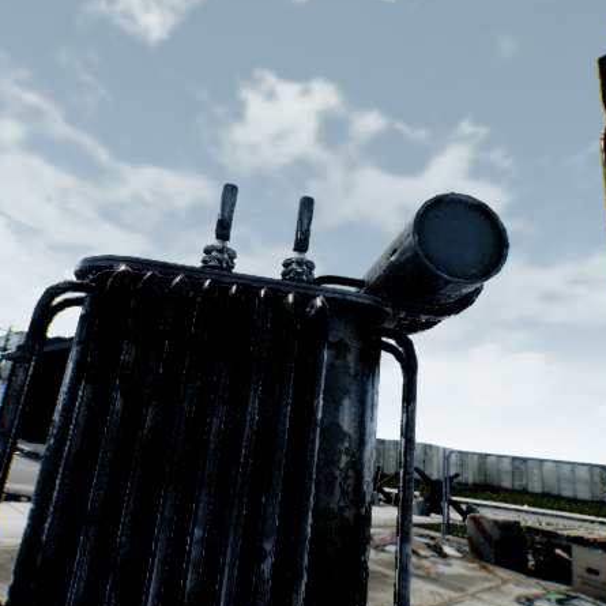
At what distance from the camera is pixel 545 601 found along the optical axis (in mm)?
6585

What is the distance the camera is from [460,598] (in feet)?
19.9

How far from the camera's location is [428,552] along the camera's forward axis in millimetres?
9021

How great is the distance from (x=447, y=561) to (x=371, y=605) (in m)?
3.89

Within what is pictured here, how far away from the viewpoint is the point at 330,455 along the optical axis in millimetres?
3245

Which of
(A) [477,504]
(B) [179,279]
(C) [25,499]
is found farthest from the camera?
(A) [477,504]

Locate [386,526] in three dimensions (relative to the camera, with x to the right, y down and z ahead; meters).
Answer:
(2.20, 6.08, 11.77)

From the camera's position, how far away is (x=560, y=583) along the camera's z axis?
7.91 meters

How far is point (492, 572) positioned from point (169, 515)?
7850mm

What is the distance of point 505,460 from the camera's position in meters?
42.8

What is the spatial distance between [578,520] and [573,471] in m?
16.6

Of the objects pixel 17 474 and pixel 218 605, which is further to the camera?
pixel 17 474

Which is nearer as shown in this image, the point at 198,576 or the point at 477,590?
the point at 198,576

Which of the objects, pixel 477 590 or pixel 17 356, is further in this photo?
pixel 17 356

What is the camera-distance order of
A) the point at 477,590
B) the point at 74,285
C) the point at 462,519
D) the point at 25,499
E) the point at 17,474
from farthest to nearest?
1. the point at 462,519
2. the point at 17,474
3. the point at 25,499
4. the point at 477,590
5. the point at 74,285

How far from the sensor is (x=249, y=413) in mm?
2685

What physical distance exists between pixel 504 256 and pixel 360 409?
1692 millimetres

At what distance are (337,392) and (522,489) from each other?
150 ft

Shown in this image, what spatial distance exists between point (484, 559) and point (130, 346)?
930 centimetres

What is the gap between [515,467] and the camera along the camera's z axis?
138ft

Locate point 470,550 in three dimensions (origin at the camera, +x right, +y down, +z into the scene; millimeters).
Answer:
(3494, 5263, 9292)

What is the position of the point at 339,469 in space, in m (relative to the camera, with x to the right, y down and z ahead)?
(0.26, 1.25, 3.25)

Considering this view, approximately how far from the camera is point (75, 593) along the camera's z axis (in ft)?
7.33
